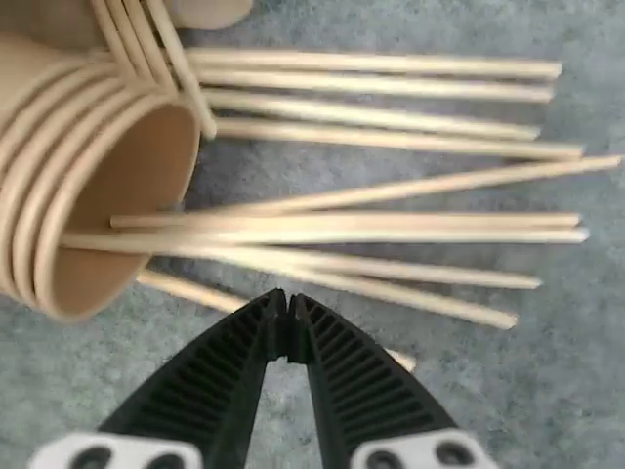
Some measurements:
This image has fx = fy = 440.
The surface at column 582, row 146 — depth?
A: 19.6 centimeters
B: 36.8 centimeters
A
How distant is the surface at column 64, row 361 from the surface at column 587, row 337?
A: 10.9 centimeters
B: 22.2 centimeters
B
Length of the straight line joining the surface at column 412, row 116 and the surface at column 303, row 355?
A: 6.0 centimeters
B: 11.5 centimeters
B
